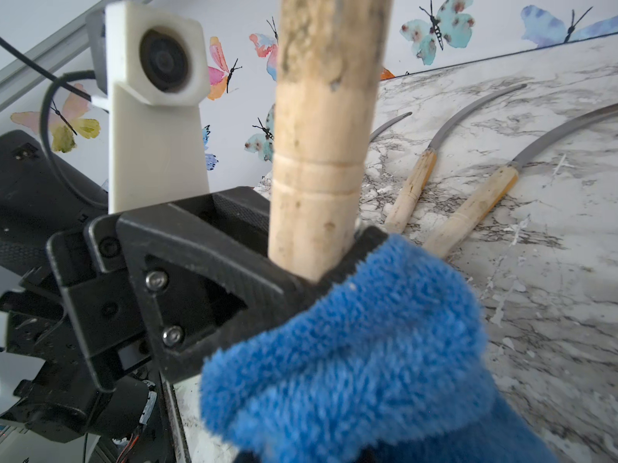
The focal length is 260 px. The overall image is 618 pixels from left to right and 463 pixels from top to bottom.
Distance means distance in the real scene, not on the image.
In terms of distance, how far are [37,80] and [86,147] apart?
11.6cm

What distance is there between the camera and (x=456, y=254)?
0.913ft

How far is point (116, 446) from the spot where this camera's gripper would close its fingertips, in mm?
386

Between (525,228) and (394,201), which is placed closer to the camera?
(525,228)

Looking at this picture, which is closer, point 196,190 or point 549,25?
point 196,190

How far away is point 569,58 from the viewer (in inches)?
14.60

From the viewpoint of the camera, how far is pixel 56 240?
88 mm

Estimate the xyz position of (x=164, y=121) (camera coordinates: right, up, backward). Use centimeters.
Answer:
(-5.7, 4.0, -9.9)

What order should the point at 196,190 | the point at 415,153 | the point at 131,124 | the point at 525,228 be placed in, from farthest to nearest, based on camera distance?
the point at 415,153, the point at 525,228, the point at 196,190, the point at 131,124

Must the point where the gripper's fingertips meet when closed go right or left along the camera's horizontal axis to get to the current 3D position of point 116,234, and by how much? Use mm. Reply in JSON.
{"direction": "left", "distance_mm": 68}

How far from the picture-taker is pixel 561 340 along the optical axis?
19.8 centimetres

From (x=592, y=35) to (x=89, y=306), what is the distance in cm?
65.0

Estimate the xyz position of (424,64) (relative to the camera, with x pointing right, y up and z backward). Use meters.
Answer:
(0.254, 0.345, -0.584)

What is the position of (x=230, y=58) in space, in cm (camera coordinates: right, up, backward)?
(-18.3, 37.3, -58.6)

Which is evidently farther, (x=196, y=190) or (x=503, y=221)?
(x=503, y=221)

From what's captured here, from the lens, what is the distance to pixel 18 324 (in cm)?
15.1

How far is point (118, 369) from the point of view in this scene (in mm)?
92

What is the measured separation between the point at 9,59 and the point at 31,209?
0.507 m

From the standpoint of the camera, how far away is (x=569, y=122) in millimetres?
297

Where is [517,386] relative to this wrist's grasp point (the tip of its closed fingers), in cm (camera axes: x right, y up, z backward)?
(14.8, -5.3, -9.8)

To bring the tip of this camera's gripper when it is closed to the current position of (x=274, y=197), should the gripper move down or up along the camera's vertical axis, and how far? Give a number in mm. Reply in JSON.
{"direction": "up", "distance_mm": 58}

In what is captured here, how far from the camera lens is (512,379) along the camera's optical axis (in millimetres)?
197

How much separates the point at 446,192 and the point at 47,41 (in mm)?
628

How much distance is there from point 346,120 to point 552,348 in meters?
0.244

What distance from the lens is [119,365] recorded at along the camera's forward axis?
0.302ft

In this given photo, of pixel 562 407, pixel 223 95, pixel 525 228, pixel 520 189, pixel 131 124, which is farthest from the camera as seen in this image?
pixel 223 95

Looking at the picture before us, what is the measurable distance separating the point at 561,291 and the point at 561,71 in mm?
321
